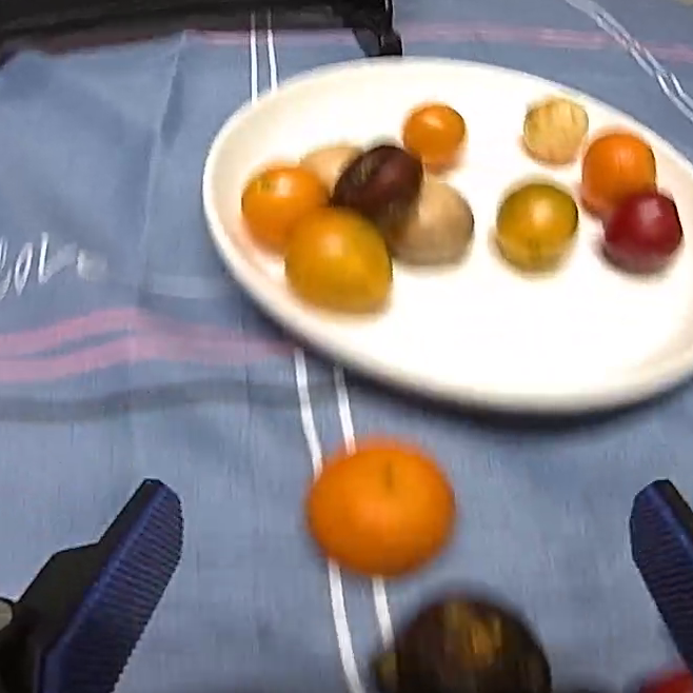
(1) Say the large dark red fruit near [640, 233] is blown leftward. Does it drift toward the middle or the edge of the image?
Solution: the middle
(2) Which direction, left or right in the image, do you nudge the large dark red fruit near [640, 233] to move it nearer the orange near [377, 509]?
Solution: left
(3) Once the photo is flipped left to right, which side of the frame holds the white plate near [581, 338], left or right?
Solution: left
